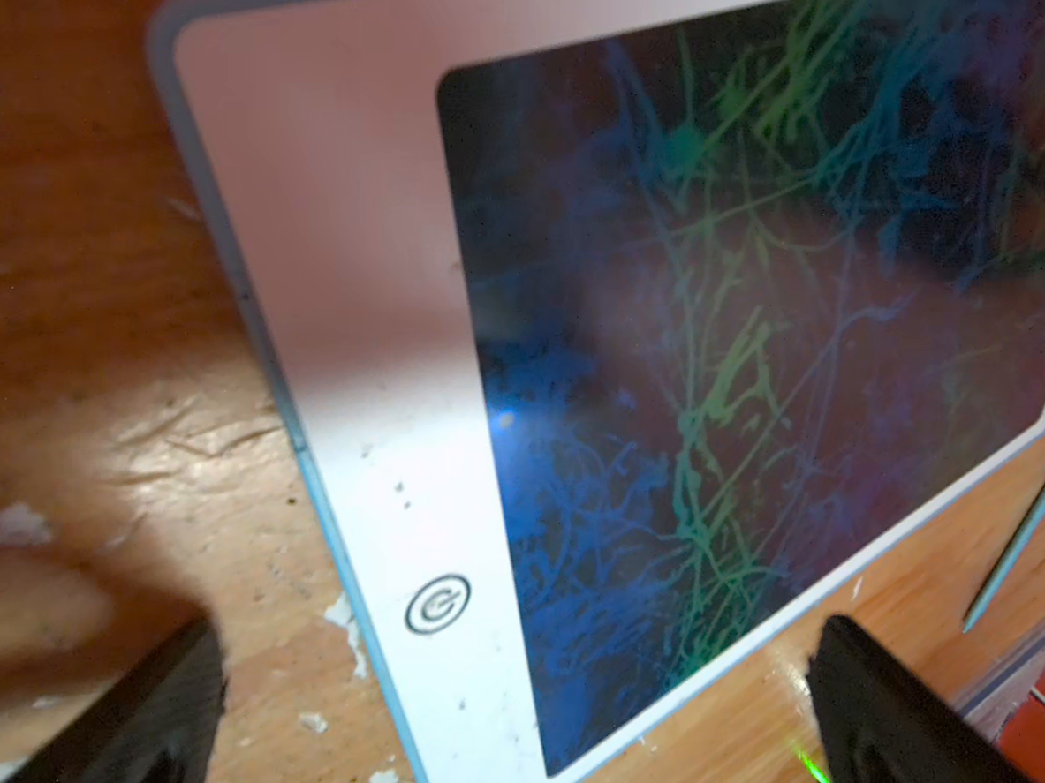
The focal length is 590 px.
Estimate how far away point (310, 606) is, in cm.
10.3
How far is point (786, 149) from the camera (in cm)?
11.2
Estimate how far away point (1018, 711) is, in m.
0.549
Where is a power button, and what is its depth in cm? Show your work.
Position in the image: (439, 606)
Edge pixels: (407, 626), (468, 583)
Size in pixels = √((468 − 407)² + (626 − 583)²) = 75 px
Physical size ≈ 1.3 cm
Distance = focal length × physical size ÷ size in pixels = 590 × 1.3 ÷ 75 = 10.2 cm
